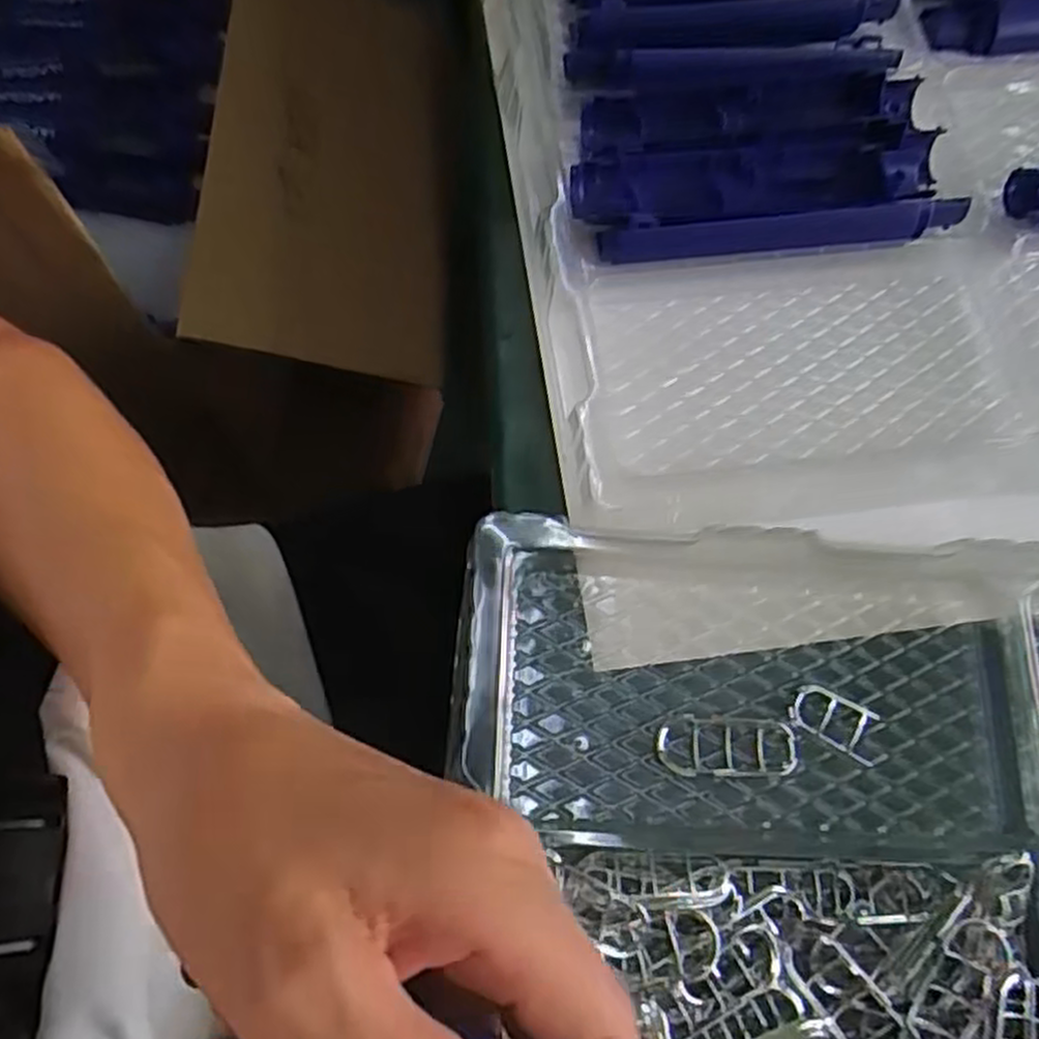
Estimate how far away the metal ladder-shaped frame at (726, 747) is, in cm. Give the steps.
Edge pixels: (653, 747), (798, 750)
True size ≈ 5.6 cm
Size in the image = √((798 - 653)² + (750 - 747)²) = 145 px
Focal length ≈ 810 px
Depth = focal length × true size / size in the image = 810 × 5.6 / 145 = 31.3 cm
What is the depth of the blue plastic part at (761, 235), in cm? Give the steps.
Edge pixels: (597, 250), (966, 216)
True size ≈ 17.0 cm
Size in the image = √((966 - 597)² + (250 - 216)²) = 371 px
Depth = focal length × true size / size in the image = 810 × 17.0 / 371 = 37.1 cm
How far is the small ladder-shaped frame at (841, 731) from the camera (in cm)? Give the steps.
Edge pixels: (788, 708), (880, 758)
True size ≈ 4.1 cm
Size in the image = √((880 - 788)² + (758 - 708)²) = 105 px
Depth = focal length × true size / size in the image = 810 × 4.1 / 105 = 31.6 cm
